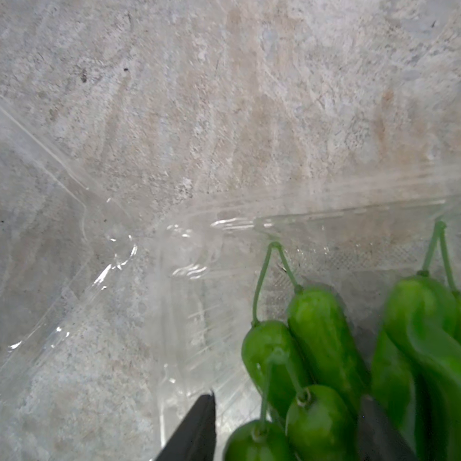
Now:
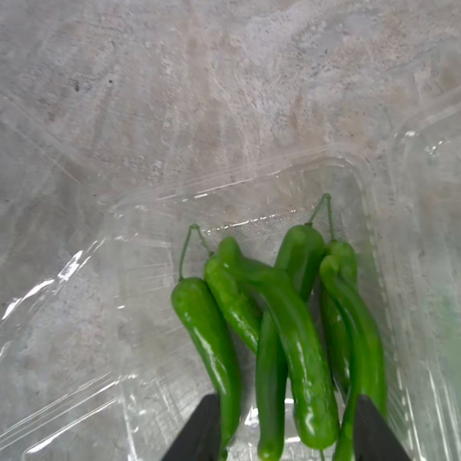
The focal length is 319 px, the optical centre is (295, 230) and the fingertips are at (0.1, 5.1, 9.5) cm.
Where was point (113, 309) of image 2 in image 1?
[127, 370]
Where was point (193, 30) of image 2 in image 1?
out of view
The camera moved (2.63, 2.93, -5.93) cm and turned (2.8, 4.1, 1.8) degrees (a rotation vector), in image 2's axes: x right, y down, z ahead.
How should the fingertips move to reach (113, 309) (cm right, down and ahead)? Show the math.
Same point in image 1: (127, 370)
Lens distortion: small
Corrected for the turn = (127, 370) rotated by (-2.8, -4.1, -1.8) degrees = (97, 401)
Parallax in y = 401 - 309 = 92 px
Pixels from centre = 401 - 230 = 171 px
Depth = (focal length * move down - pixels from centre * move ahead) / parallax = (319 * 2.93 - 171 * (-5.93)) / 92 = (934.67 - (-1014.03)) / 92 = 1948.7 / 92 = 21.2 cm
Right of the camera ≈ -12.1 cm
Down from the camera ≈ 4.9 cm
Offset = (right, down, depth) - fingertips = (-12.1, 4.9, 21.2) - (0.1, 5.1, 9.5) = (-12.2, -0.2, 11.7) cm
Between the fingers? no
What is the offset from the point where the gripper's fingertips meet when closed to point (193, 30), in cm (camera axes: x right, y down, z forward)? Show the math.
Same point in image 1: out of view, so can't triangulate
Depth ≈ 21.6 cm
Right of the camera ≈ -6.8 cm
Down from the camera ≈ -12.7 cm
Offset = (right, down, depth) - fingertips = (-6.8, -12.7, 21.6) - (0.1, 5.1, 9.5) = (-6.9, -17.8, 12.1) cm
Between the fingers? no
